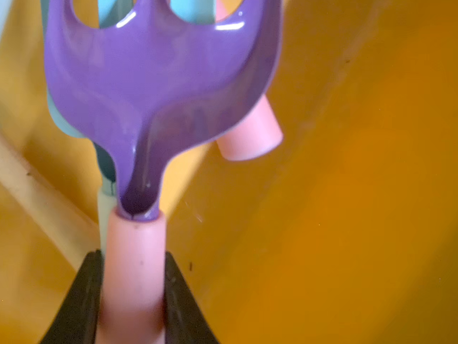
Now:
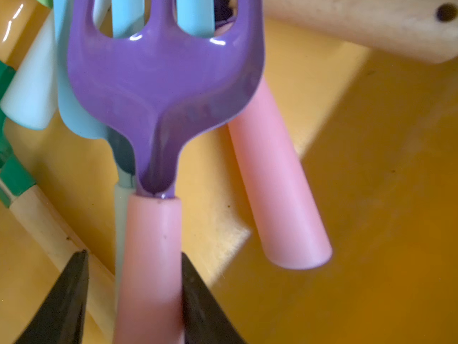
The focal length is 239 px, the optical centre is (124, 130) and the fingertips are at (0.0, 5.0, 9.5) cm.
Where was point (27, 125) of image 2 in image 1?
out of view
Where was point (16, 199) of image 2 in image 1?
out of view
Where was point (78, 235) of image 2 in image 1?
[38, 170]
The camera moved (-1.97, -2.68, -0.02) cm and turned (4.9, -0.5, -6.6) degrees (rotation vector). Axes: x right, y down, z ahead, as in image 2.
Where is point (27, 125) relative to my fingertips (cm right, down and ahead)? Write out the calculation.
Match in image 1: out of view, so can't triangulate
Depth by eye ~ 11.7 cm
Right of the camera = (x - centre x) * depth / focal length = (27 - 124) * 11.7 / 239 = -4.7 cm
Down from the camera = (y - centre y) * depth / focal length = (125 - 130) * 11.7 / 239 = -0.2 cm
Offset = (right, down, depth) - fingertips = (-4.7, -0.2, 11.7) - (0.0, 5.0, 9.5) = (-4.7, -5.2, 2.2) cm
Between the fingers? no
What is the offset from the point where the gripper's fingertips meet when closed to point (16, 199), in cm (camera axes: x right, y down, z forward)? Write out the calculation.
Match in image 1: out of view, so can't triangulate
Depth by eye ~ 12.2 cm
Right of the camera ~ -5.5 cm
Down from the camera ~ 3.3 cm
Offset = (right, down, depth) - fingertips = (-5.5, 3.3, 12.2) - (0.0, 5.0, 9.5) = (-5.5, -1.7, 2.7) cm
Between the fingers? no
